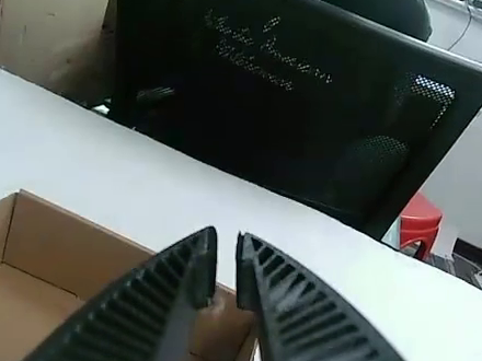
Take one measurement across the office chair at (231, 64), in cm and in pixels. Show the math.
True size ≈ 42.2 cm
Edges: (117, 15), (444, 156)
Size in the image = √((444 - 117)² + (156 - 15)²) = 356 px
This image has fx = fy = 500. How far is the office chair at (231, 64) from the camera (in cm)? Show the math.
Distance from the camera = focal length × true size / size in the image = 500 × 42.2 / 356 = 59.3 cm
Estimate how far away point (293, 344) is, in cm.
8.9
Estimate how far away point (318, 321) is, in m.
0.10
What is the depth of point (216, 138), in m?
0.65
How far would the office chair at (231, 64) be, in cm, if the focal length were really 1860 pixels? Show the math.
Distance from the camera = focal length × true size / size in the image = 1860 × 42.2 / 356 = 220.5 cm
